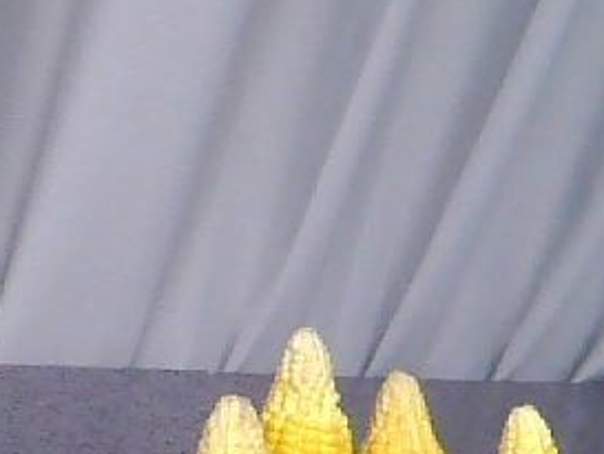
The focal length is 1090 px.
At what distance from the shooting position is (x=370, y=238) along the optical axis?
825 mm

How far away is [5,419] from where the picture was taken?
662 millimetres

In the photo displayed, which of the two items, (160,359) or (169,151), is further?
(160,359)

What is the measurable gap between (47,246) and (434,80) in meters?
0.290

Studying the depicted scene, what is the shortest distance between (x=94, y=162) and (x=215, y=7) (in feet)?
0.390

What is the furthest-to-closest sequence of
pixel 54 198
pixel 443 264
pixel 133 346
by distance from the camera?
pixel 443 264
pixel 133 346
pixel 54 198

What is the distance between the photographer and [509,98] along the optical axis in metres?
0.784

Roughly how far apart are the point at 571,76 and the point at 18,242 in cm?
42.4

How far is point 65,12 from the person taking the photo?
0.629 meters

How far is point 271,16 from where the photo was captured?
69.8 cm

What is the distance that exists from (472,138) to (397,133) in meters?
0.056

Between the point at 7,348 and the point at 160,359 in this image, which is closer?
the point at 7,348

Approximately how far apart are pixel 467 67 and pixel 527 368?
306 millimetres

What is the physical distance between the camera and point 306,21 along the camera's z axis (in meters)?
0.714

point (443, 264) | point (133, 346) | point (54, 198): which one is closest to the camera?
point (54, 198)

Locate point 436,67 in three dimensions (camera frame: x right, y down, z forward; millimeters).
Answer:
(92, -109, 769)

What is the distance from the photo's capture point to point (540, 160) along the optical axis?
0.858m

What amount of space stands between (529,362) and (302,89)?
361 mm

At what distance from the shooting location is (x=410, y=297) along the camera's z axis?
2.786 ft

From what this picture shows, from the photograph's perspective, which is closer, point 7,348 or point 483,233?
point 7,348

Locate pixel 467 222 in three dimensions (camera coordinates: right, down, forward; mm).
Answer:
(124, -3, 828)

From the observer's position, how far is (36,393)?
698 mm

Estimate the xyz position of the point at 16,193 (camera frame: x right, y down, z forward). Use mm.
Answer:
(-176, -20, 671)
